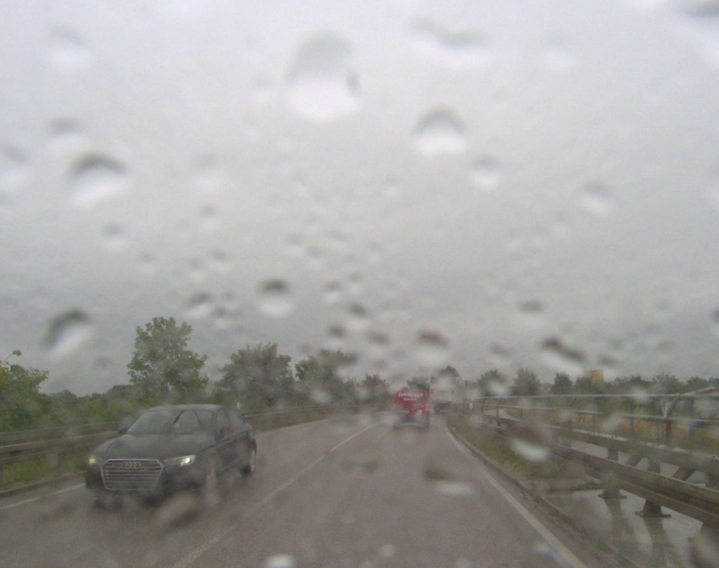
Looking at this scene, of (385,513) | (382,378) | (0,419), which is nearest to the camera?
(385,513)

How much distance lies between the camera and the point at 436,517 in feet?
24.8

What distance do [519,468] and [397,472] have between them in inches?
99.0

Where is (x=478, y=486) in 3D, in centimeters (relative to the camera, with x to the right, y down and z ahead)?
(209, 349, 1035)

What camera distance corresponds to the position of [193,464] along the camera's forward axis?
9169 mm

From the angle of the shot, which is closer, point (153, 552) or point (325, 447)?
point (153, 552)

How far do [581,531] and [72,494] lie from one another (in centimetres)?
791

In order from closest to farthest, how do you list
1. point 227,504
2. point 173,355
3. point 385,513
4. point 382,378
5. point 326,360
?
point 385,513, point 227,504, point 173,355, point 326,360, point 382,378

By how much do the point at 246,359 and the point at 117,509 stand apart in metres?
34.1

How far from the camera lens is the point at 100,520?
25.3 feet

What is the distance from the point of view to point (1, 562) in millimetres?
5688

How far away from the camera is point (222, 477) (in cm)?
946

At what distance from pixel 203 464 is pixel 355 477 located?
3484 mm

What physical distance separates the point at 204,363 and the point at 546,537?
976 inches

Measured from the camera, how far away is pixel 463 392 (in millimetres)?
65824

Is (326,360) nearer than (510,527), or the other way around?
(510,527)

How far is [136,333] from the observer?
1135 inches

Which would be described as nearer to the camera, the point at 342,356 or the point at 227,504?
the point at 227,504

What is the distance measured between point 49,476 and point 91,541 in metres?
6.14

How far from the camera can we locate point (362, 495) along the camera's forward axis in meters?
9.61

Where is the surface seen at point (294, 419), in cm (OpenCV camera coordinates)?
(-363, 754, 3413)

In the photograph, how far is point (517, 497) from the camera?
9044 mm

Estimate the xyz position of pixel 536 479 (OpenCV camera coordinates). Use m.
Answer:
(3.03, 3.29, 10.08)
